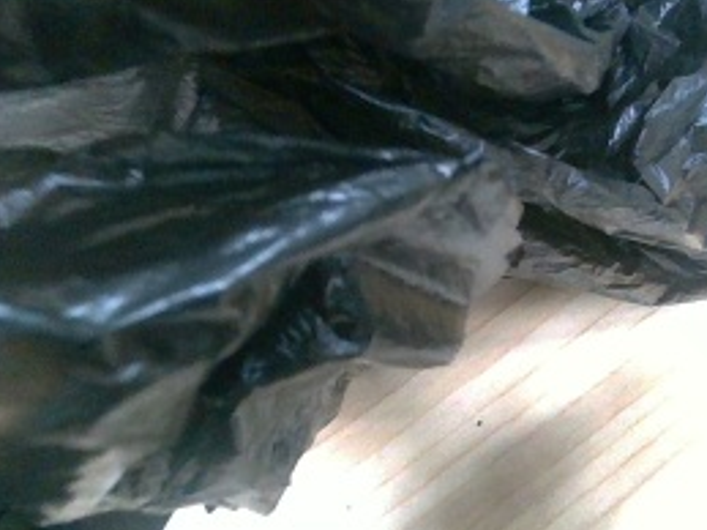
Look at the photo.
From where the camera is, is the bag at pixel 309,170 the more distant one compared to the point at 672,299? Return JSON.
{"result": false}
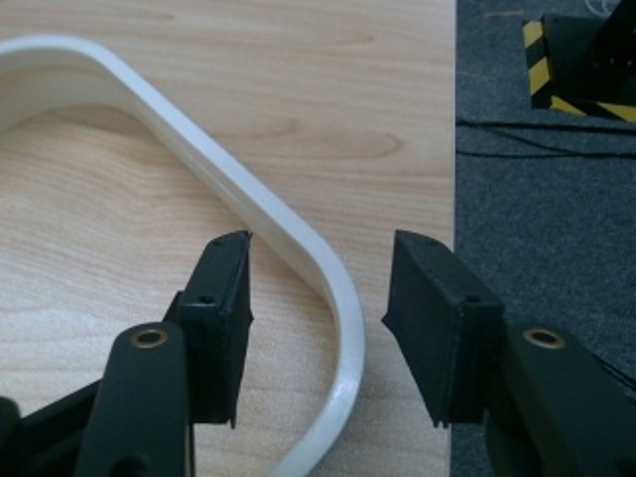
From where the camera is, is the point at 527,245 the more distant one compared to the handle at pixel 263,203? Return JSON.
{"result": true}
